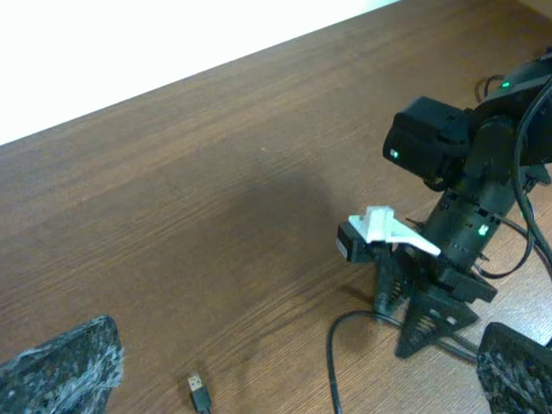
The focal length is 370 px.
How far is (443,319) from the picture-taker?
1.037 ft

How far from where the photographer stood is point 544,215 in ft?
1.556

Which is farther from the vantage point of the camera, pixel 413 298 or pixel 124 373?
pixel 124 373

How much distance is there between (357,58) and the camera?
25.60 inches

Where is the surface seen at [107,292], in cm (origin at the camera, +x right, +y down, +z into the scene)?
(-18.1, 9.3, 41.7)

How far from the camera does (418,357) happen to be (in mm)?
378

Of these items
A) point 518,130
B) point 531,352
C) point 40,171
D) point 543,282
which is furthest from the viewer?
point 40,171

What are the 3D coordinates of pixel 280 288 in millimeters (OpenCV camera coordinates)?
(5, 91, 420)

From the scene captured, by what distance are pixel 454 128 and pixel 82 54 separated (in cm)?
46.5

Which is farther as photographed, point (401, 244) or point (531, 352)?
point (401, 244)

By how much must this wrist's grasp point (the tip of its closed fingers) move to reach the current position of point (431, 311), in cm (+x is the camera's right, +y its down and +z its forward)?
(12.8, 5.6, 21.7)

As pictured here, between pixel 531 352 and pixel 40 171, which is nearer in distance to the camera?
pixel 531 352

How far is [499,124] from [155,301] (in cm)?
36.7

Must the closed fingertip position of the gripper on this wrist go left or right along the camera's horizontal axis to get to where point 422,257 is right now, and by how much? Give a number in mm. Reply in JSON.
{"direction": "right", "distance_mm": 120}

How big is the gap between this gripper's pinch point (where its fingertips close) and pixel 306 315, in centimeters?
32.0

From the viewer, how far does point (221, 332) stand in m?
0.393

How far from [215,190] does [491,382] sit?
16.99 inches

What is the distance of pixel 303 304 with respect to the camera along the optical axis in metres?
0.410

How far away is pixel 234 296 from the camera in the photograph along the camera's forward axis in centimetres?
41.5

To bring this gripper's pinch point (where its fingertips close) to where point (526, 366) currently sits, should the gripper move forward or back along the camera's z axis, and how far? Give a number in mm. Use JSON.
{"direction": "back", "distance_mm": 22}

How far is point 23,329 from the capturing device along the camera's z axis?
397mm

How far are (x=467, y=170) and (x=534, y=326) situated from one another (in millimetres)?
234

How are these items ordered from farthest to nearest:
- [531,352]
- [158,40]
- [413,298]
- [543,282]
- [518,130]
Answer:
1. [158,40]
2. [543,282]
3. [413,298]
4. [518,130]
5. [531,352]

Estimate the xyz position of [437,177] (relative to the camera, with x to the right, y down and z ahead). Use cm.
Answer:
(14.8, -2.7, 33.0)

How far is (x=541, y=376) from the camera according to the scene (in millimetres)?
69

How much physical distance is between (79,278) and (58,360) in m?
0.396

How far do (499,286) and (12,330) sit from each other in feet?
1.745
